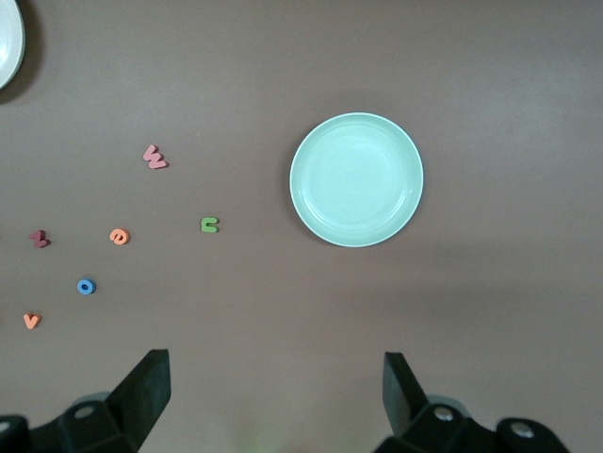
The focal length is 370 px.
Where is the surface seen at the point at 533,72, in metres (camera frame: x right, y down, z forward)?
(0.340, -0.230, 0.533)

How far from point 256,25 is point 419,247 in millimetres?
415

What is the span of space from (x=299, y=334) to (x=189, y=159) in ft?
1.091

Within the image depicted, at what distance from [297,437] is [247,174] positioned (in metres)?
0.472

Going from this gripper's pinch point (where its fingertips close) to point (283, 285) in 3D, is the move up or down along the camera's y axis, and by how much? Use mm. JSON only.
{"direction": "down", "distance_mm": 34}

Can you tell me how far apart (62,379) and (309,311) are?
0.449 meters

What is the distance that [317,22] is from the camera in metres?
0.521

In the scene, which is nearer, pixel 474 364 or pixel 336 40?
pixel 336 40

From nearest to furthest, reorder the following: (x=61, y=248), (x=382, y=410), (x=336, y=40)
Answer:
(x=336, y=40) → (x=61, y=248) → (x=382, y=410)

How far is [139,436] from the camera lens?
0.393 feet

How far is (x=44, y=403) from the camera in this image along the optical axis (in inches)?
25.11

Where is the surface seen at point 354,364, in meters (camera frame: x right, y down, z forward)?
(0.087, 0.233, 0.622)

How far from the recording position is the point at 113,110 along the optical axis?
0.544 meters

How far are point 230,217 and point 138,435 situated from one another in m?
0.466

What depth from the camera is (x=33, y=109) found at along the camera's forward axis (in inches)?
21.43

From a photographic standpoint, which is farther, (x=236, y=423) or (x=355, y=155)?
(x=236, y=423)

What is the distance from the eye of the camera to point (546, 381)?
625 mm

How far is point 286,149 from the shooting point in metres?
0.555

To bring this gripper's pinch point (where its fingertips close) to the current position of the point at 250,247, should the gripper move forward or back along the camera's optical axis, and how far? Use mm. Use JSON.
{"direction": "forward", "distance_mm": 420}

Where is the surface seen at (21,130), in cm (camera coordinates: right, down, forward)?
(-43.1, -14.8, 55.0)

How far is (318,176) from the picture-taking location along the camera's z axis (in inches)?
21.90

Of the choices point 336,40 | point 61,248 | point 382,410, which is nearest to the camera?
point 336,40

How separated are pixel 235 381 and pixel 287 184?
35.2 cm

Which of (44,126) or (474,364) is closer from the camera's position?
(44,126)

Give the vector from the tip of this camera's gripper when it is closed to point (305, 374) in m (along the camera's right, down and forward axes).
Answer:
(0.014, 0.191, 0.462)

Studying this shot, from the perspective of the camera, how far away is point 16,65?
20.28 inches

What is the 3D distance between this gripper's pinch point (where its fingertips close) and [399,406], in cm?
6.0
